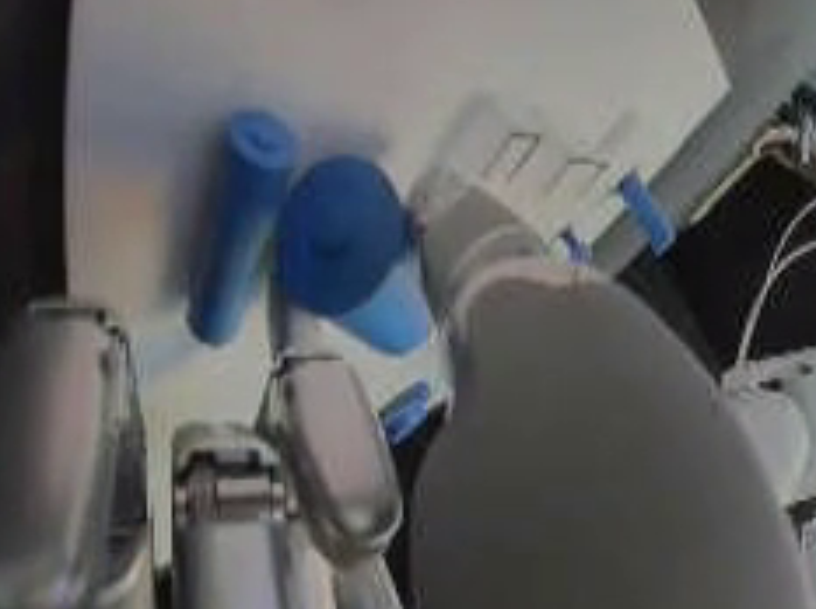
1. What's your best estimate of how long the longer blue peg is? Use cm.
My estimate is 4.7 cm.
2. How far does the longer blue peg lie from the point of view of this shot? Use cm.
It's 8.6 cm away.
